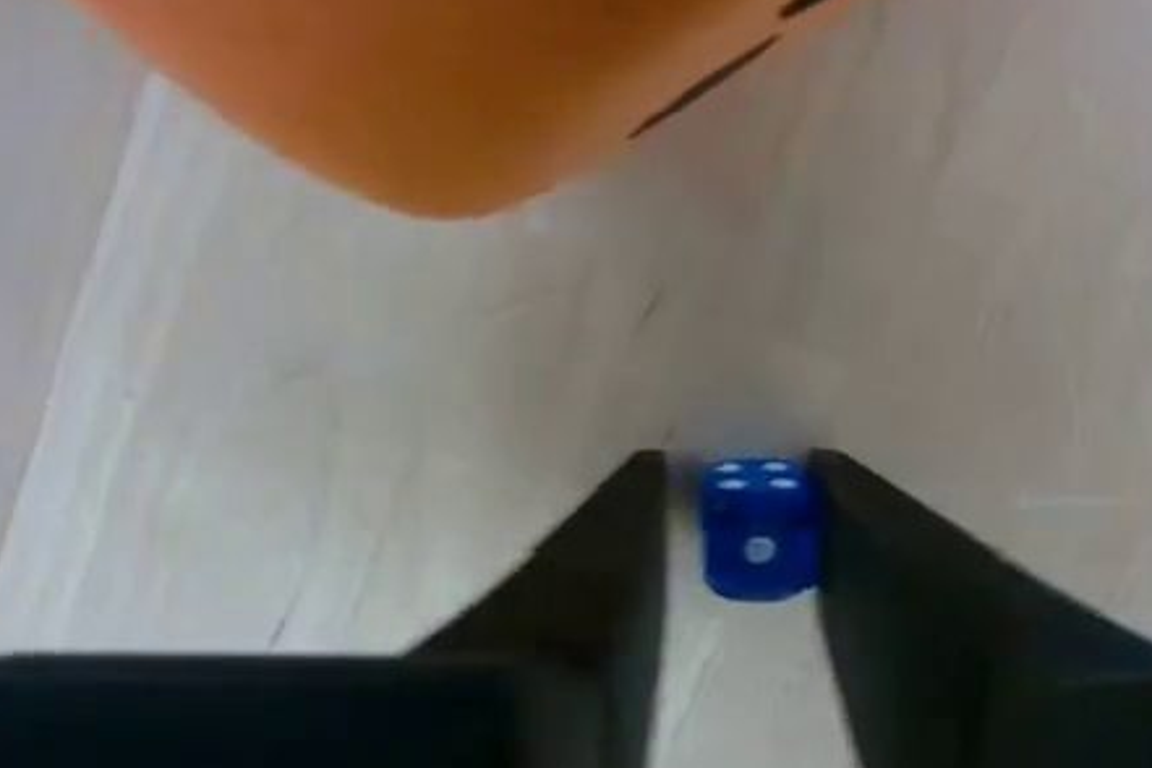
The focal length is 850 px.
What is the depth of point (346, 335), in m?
0.106
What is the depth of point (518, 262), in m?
0.105
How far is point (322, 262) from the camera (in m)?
0.105
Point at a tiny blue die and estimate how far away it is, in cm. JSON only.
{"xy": [756, 526], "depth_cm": 9.9}
